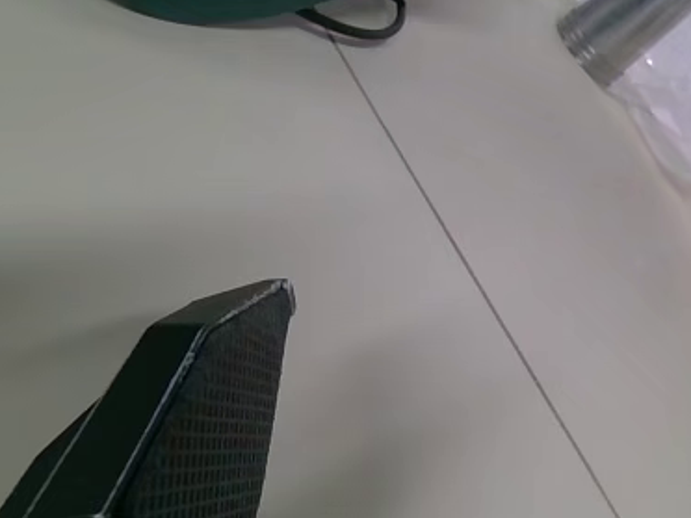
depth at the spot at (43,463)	2.6 in.
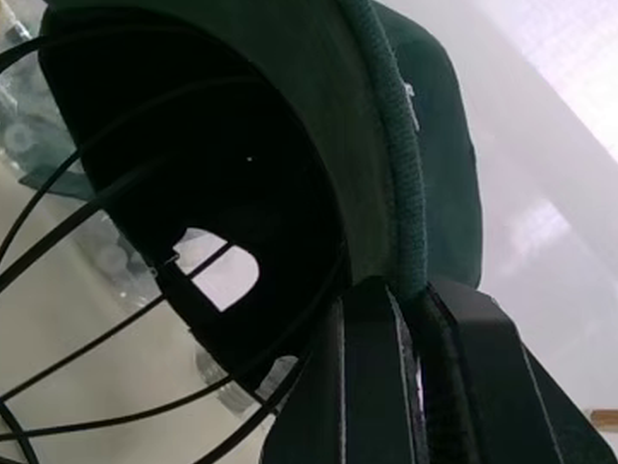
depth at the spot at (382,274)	3.7 in.
